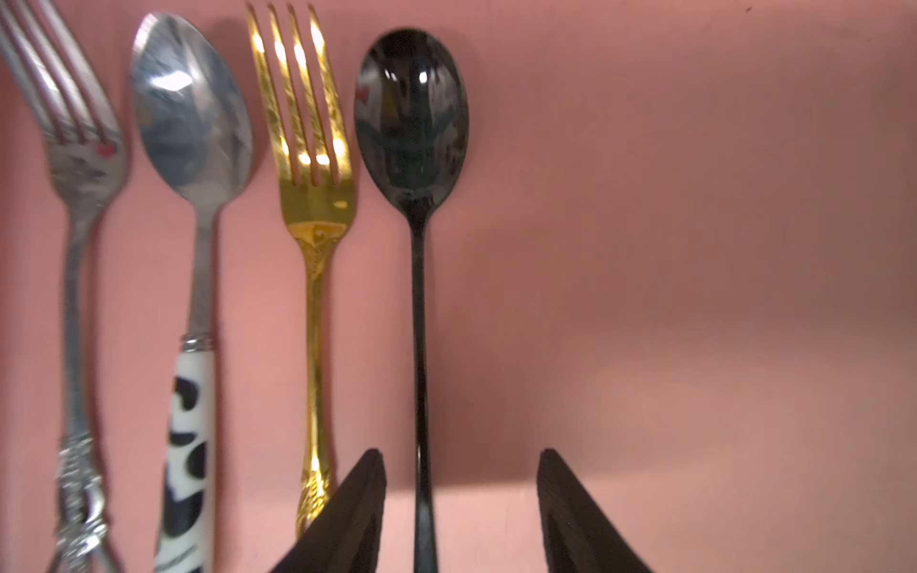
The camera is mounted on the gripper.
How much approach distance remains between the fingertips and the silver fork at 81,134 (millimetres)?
58 millimetres
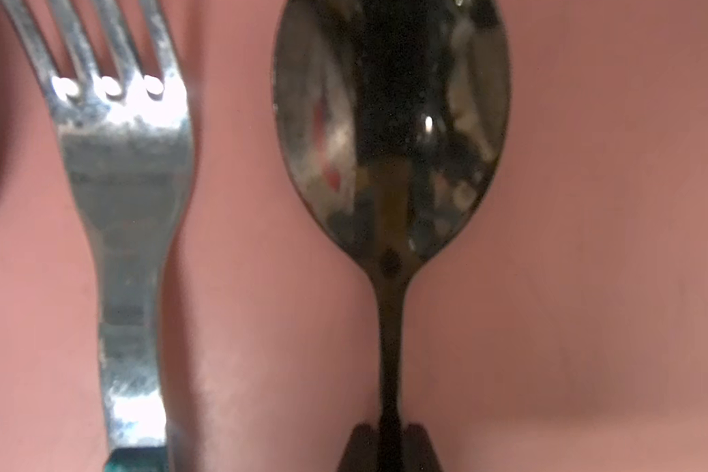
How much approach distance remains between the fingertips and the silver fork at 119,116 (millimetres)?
18 millimetres
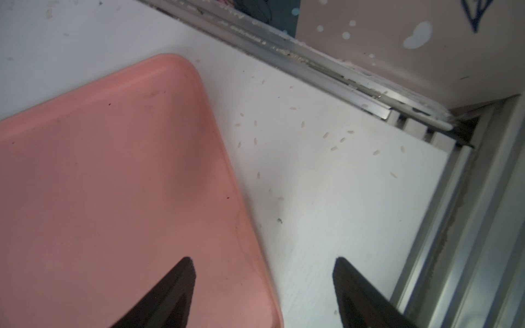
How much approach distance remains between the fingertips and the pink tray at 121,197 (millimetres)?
81 millimetres
